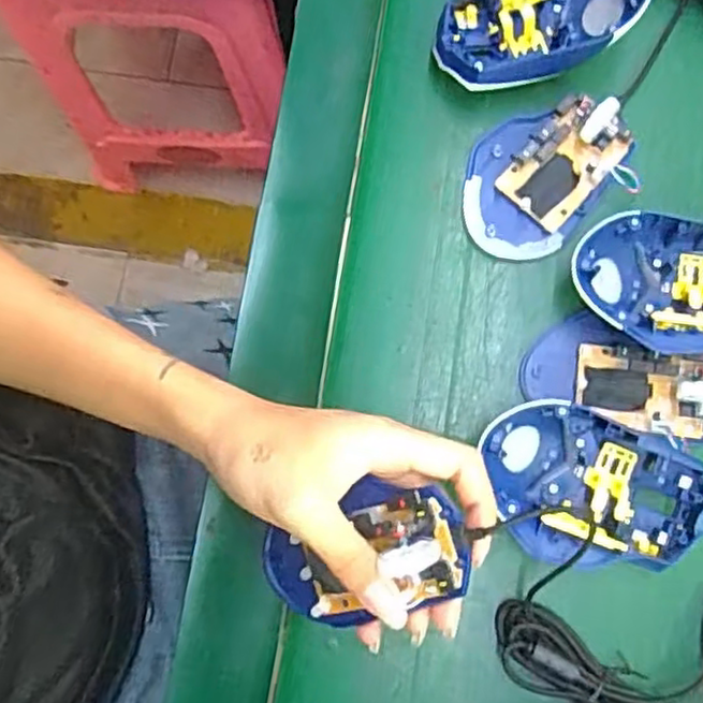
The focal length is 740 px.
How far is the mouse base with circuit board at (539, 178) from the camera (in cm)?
41.8
